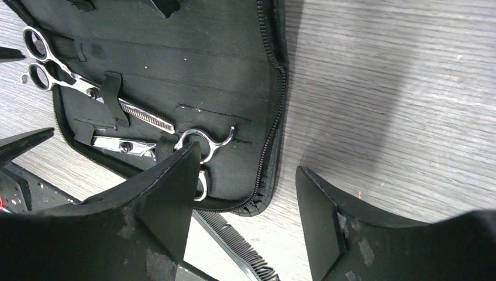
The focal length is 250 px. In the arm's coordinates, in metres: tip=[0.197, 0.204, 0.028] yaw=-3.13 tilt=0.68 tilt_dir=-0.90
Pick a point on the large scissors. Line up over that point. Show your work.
Large scissors: at (44, 55)
Going straight down, the gripper lands at: (253, 161)
Offset right in the image ≈ -0.187 m
Offset up in the image ≈ 0.060 m
Image right, in the arm's axes = (cos(yaw), sin(yaw)) = (cos(-3.13), sin(-3.13)) = (-1.000, -0.012)
Image up, in the arm's axes = (-sin(yaw), cos(yaw)) = (0.012, -1.000)
Move = offset right × image right + offset up × image up = -0.187 × (-1.000, -0.012) + 0.060 × (0.012, -1.000) = (0.188, -0.058) m
New position = tip + move = (0.197, 0.204) + (0.188, -0.058) = (0.385, 0.146) m
Length of the move = √(0.188² + (-0.058)²) = 0.197 m
Lined up already (within 0.02 m)? 0.197 ≥ 0.02, so no
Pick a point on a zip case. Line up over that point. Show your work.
Zip case: at (185, 58)
Going straight down, the gripper lands at: (253, 161)
Offset right in the image ≈ -0.043 m
Offset up in the image ≈ 0.062 m
Image right, in the arm's axes = (cos(yaw), sin(yaw)) = (cos(-3.13), sin(-3.13)) = (-1.000, -0.012)
Image up, in the arm's axes = (-sin(yaw), cos(yaw)) = (0.012, -1.000)
Move = offset right × image right + offset up × image up = -0.043 × (-1.000, -0.012) + 0.062 × (0.012, -1.000) = (0.044, -0.061) m
New position = tip + move = (0.197, 0.204) + (0.044, -0.061) = (0.241, 0.143) m
Length of the move = √(0.044² + (-0.061)²) = 0.075 m
Lined up already (within 0.02 m)? 0.075 ≥ 0.02, so no
